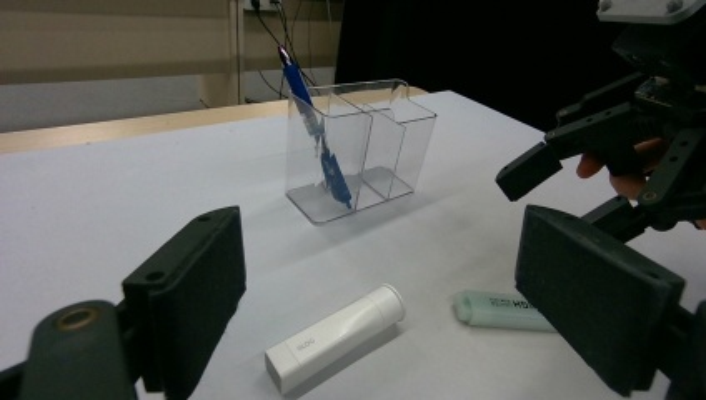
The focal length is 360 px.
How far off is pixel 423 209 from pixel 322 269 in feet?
0.440

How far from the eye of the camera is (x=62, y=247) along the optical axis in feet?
0.829

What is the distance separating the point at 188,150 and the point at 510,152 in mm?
415

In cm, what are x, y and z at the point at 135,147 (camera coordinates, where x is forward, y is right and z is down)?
(37.4, -22.6, -5.5)

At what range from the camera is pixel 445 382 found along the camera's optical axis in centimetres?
21.3

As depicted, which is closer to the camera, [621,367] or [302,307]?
[621,367]

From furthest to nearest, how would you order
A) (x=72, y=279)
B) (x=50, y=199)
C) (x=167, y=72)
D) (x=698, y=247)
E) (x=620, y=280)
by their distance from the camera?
1. (x=167, y=72)
2. (x=698, y=247)
3. (x=50, y=199)
4. (x=72, y=279)
5. (x=620, y=280)

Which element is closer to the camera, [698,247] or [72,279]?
[72,279]

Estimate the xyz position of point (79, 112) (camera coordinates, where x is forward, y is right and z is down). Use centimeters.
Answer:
(178.0, -136.0, -43.6)

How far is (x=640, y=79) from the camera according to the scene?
0.704ft

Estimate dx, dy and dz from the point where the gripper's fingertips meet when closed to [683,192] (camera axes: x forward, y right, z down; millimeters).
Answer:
(47, 139, -11)

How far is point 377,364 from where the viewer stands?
0.710 ft

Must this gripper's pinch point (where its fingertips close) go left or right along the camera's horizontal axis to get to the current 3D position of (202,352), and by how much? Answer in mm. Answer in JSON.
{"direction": "left", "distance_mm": 40}

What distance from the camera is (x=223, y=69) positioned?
1.620 metres

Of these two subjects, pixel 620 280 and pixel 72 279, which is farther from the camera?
pixel 72 279

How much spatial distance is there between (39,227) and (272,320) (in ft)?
0.631

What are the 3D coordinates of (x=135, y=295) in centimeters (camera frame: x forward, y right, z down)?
(6.1, -3.7, 1.6)

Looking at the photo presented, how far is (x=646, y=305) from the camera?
0.066 metres

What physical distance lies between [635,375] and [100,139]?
0.505m

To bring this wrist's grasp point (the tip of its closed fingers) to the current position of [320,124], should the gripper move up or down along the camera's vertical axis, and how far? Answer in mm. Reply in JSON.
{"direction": "up", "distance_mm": 63}

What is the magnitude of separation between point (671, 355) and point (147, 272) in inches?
3.77

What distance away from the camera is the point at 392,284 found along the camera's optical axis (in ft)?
0.891

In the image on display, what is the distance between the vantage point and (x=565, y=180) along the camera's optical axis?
1.495 ft

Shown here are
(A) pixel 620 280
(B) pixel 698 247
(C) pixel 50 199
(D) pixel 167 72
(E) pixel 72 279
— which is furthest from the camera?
(D) pixel 167 72

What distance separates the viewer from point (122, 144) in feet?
1.233

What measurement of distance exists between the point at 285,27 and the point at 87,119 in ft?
3.487

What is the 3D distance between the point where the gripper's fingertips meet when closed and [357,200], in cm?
21.6
